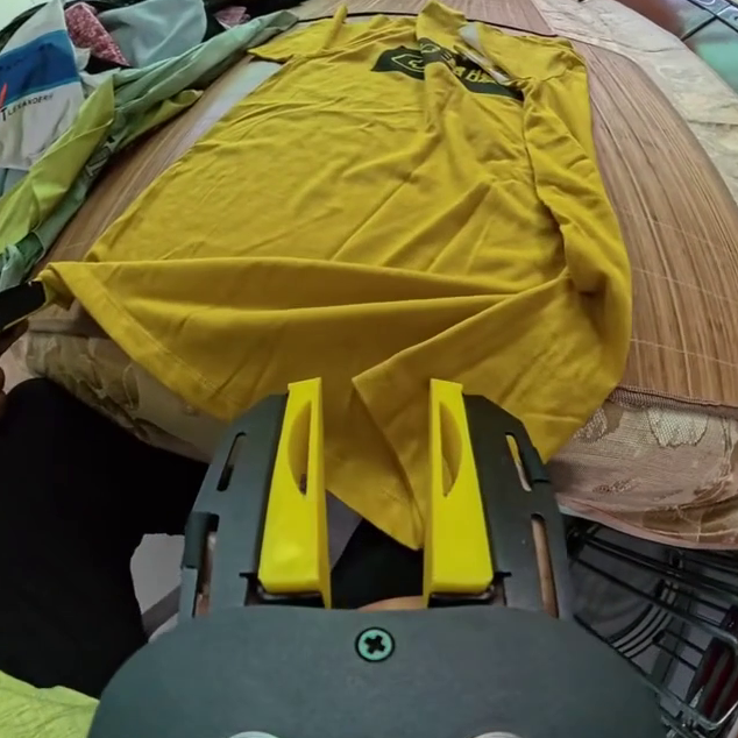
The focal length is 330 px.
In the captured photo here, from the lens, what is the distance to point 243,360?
0.255 metres

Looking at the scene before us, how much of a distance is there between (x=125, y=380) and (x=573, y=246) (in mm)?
444

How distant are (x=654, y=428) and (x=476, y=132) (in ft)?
1.197

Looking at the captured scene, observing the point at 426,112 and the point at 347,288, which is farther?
the point at 426,112

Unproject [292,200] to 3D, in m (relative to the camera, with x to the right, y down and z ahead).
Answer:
(-0.079, -0.175, 0.313)

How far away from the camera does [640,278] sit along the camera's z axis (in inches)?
9.68

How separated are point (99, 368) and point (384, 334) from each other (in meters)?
0.331

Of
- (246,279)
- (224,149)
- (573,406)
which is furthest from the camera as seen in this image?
(224,149)

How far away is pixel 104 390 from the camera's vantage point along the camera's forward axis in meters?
0.320

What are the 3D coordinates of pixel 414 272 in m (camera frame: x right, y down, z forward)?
(0.036, -0.077, 0.254)

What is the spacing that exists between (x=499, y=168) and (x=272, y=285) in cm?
26.6

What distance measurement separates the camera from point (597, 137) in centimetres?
32.0

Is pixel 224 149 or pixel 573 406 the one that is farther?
pixel 224 149

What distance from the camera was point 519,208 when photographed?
0.281 meters

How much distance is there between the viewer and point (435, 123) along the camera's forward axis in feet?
1.084

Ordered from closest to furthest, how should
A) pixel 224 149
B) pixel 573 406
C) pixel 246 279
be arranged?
pixel 573 406 → pixel 246 279 → pixel 224 149

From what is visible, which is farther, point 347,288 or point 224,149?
point 224,149

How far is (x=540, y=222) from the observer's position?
0.273m

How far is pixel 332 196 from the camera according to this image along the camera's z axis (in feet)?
1.012

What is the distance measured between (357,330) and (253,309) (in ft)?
0.321

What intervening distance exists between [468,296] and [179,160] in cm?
44.8

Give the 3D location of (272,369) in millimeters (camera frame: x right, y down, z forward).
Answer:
(-75, 0, 250)

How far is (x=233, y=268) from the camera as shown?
0.271m
